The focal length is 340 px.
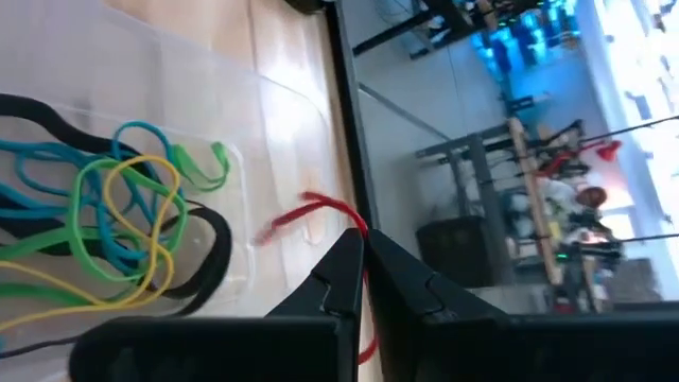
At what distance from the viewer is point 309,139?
36.5 cm

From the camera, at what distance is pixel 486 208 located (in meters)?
2.594

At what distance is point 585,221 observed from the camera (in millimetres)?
2902

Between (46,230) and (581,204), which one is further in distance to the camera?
(581,204)

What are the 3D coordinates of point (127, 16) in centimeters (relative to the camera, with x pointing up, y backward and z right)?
(11.5, -22.8, -14.0)

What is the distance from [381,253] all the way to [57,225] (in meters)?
0.146

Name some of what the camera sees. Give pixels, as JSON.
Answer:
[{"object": "red band", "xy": [326, 204]}]

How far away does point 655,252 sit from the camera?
305.1 cm

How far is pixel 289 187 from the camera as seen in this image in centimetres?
32.3

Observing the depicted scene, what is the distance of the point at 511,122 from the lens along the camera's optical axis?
2587mm

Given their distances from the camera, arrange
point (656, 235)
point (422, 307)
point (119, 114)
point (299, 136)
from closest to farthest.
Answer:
1. point (422, 307)
2. point (119, 114)
3. point (299, 136)
4. point (656, 235)

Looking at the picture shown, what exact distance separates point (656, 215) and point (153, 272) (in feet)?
13.969

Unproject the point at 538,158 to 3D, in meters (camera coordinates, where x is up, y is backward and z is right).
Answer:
(0.249, -2.775, 1.622)

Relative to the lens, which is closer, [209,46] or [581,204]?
[209,46]

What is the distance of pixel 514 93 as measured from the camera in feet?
13.268

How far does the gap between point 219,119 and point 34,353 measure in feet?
0.593

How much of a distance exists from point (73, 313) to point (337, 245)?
0.514 ft

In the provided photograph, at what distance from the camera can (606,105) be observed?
11.614 ft
